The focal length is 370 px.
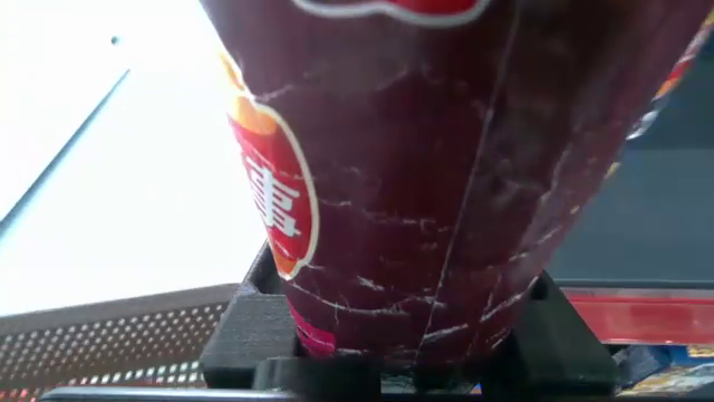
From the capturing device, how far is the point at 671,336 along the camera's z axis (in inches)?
9.82

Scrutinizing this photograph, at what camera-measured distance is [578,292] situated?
247mm

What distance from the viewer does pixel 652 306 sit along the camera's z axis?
0.24 m

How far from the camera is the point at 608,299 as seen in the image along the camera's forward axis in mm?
247

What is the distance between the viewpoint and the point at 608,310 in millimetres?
248

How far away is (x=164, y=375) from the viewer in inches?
14.05

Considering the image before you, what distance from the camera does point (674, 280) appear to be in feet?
0.81

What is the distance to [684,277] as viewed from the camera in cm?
24.7

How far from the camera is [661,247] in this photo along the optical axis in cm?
26.1
